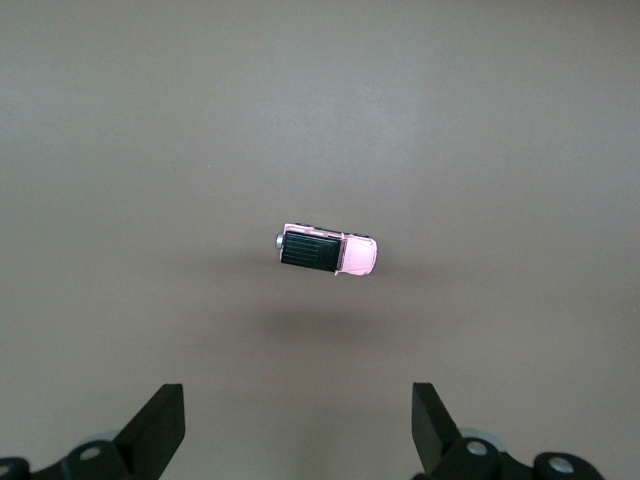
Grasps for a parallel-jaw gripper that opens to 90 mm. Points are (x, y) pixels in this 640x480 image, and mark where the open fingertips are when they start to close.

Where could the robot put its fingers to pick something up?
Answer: [[322, 274], [329, 223]]

